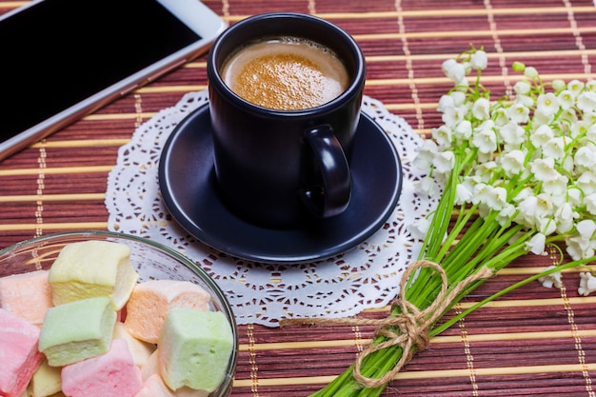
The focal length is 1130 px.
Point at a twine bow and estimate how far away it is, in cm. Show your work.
Location: (404, 321)
Opposite edges: (354, 363), (487, 267)
Size in pixels = √((487 - 354)² + (363 - 267)²) = 164 px
Actual size ≈ 7.4 cm
Distance from the camera = focal length · actual size / size in pixels = 1130 · 7.4 / 164 = 51.0 cm
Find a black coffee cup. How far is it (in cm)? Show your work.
Location: (284, 140)
Opposite edges: (284, 226), (286, 12)
Size in pixels = √((286 - 284)² + (226 - 12)²) = 214 px
Actual size ≈ 9.9 cm
Distance from the camera = focal length · actual size / size in pixels = 1130 · 9.9 / 214 = 52.3 cm
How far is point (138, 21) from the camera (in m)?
0.629
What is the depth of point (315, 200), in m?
0.533
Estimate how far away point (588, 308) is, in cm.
55.1
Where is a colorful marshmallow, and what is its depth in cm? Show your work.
Location: (93, 272)
Opposite edges: (49, 275), (135, 270)
Size in pixels = √((135 - 49)² + (275 - 270)²) = 86 px
Actual size ≈ 3.7 cm
Distance from the camera = focal length · actual size / size in pixels = 1130 · 3.7 / 86 = 48.6 cm
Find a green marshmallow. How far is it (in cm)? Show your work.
Location: (194, 348)
Opposite edges: (188, 387), (200, 310)
Size in pixels = √((200 - 188)² + (387 - 310)²) = 78 px
Actual size ≈ 3.2 cm
Distance from the camera = focal length · actual size / size in pixels = 1130 · 3.2 / 78 = 46.4 cm
